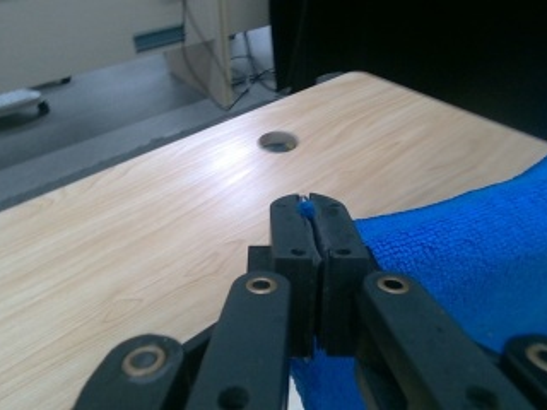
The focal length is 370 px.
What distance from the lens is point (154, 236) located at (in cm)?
34.0

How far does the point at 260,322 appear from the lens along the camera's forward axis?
6.2 centimetres

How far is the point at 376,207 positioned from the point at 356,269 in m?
0.306

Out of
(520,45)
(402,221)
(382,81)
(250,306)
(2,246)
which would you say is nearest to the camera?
(250,306)

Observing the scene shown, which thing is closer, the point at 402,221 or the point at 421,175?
the point at 402,221

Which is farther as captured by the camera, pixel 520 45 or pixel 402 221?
pixel 520 45

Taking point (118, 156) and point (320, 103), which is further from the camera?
point (118, 156)

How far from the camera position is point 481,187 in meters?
0.398

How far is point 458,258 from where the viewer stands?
111 mm

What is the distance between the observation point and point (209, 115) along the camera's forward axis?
166.4 centimetres

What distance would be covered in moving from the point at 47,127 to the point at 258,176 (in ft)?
5.048

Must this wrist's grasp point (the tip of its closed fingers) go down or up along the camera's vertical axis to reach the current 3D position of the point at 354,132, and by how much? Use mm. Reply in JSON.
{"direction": "up", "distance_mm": 101}

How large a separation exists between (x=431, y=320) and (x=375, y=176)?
1.183ft

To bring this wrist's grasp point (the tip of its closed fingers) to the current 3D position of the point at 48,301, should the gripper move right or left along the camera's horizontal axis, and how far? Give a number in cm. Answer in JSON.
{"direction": "left", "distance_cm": 18.5}

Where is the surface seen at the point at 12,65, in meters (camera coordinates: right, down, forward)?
(-0.826, -0.442, 1.149)

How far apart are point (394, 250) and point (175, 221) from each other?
10.94 inches

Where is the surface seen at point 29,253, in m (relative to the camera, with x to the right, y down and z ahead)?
(-0.217, 0.043, 0.324)

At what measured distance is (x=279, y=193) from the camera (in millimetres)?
387

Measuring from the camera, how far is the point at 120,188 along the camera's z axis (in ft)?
1.284

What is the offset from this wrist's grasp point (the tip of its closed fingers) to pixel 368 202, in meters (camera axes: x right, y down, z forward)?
(0.089, -0.010, 0.265)

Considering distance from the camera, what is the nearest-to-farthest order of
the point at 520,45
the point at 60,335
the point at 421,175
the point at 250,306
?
1. the point at 250,306
2. the point at 60,335
3. the point at 421,175
4. the point at 520,45

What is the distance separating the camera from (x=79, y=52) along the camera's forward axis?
1.246 metres

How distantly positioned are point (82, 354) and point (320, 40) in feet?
4.770

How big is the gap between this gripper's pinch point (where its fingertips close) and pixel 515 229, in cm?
6.9

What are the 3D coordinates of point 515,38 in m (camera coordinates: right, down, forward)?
(0.653, -0.450, 1.008)

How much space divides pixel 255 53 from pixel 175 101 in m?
0.610

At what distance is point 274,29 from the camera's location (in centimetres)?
154.0
